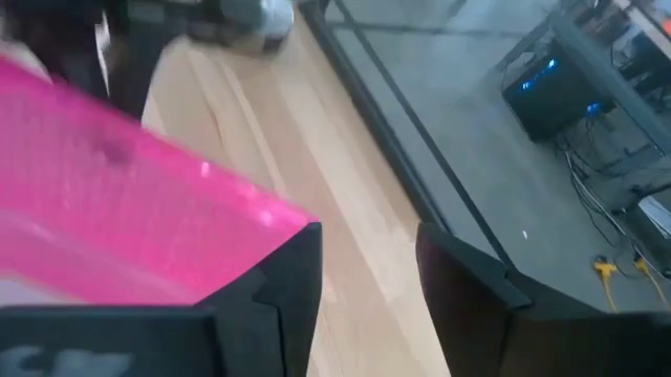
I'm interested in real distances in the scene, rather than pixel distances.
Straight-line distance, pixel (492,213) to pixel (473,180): 0.22 metres.
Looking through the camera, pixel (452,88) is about 2.42 metres away.
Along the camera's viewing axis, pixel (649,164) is 2.47 metres out.
